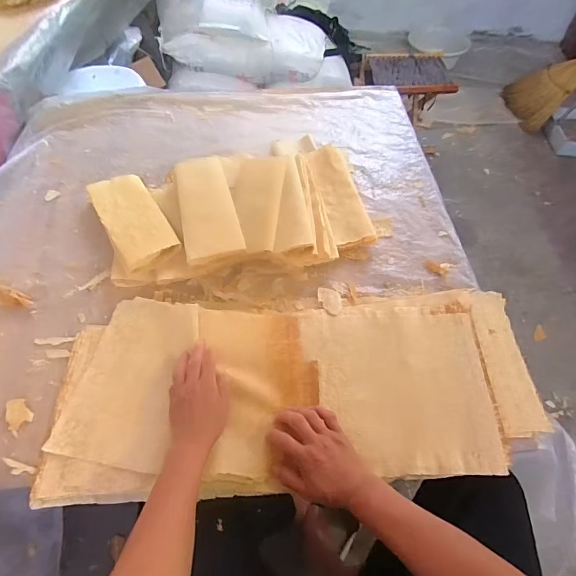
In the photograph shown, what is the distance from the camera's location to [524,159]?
5.534ft

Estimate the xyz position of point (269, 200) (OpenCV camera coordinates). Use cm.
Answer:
(-3.7, -17.2, 76.4)

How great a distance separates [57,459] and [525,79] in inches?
92.06

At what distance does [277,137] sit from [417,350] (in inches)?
24.52

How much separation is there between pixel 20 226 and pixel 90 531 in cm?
82.3

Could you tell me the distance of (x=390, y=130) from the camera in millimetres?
1021

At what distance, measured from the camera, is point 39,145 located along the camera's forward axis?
0.939 meters

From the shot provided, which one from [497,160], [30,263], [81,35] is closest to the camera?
[30,263]

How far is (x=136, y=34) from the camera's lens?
5.247 ft

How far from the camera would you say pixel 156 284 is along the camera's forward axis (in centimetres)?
72.1

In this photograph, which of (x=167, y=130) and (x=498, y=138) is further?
(x=498, y=138)

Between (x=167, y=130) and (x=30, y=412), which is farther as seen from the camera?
(x=167, y=130)

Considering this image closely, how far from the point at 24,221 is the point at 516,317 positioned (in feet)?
4.721

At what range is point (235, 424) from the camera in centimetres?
59.4

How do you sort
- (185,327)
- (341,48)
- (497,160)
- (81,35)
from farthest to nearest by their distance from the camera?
1. (341,48)
2. (497,160)
3. (81,35)
4. (185,327)

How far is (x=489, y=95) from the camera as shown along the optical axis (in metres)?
2.006

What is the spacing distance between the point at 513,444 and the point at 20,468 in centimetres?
72.9

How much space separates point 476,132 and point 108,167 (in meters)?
1.600

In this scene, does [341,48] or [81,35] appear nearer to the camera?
[81,35]

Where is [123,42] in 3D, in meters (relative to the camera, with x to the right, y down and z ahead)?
(-0.660, -0.984, 1.565)

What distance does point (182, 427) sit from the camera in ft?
1.710

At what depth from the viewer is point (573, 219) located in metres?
1.703

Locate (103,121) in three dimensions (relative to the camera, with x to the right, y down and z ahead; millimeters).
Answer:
(-479, -432, 1010)
